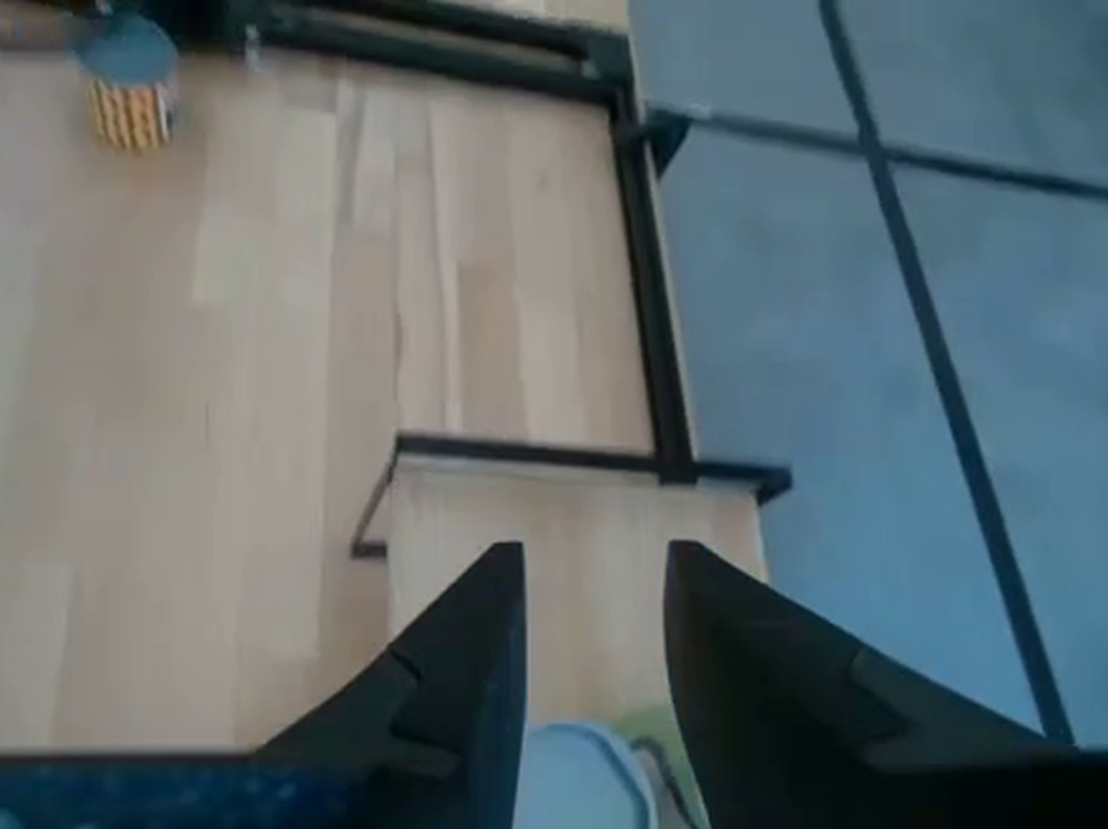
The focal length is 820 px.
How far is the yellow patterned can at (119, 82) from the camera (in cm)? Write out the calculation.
Actual size ≈ 5.4 cm
Opposite edges: (89, 82), (174, 82)
Size in the image = 174 − 89 = 85 px
Depth = focal length × actual size / size in the image = 820 × 5.4 / 85 = 52.1 cm
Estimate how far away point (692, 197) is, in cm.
195.1
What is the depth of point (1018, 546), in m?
1.804
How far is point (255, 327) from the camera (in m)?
0.559
